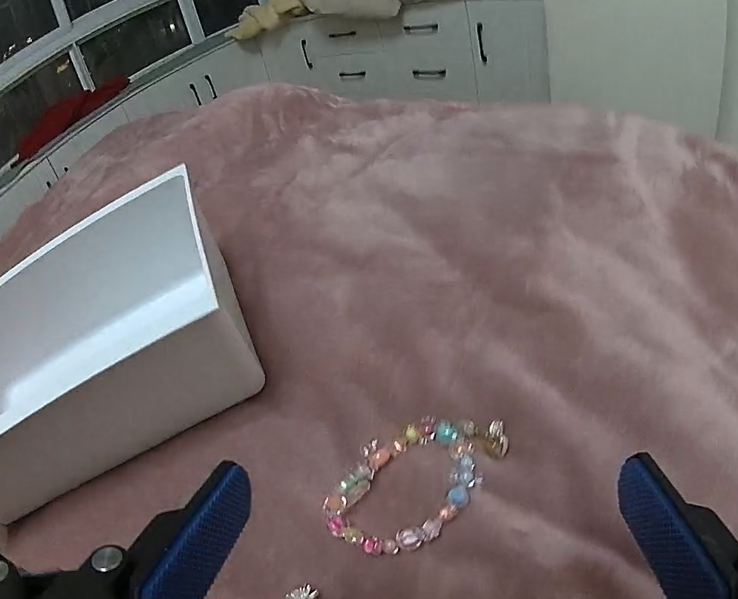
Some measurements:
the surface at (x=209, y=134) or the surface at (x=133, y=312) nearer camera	The surface at (x=133, y=312)
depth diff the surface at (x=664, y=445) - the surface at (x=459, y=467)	-1.7 inches
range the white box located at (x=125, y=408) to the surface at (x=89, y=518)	3.8 inches
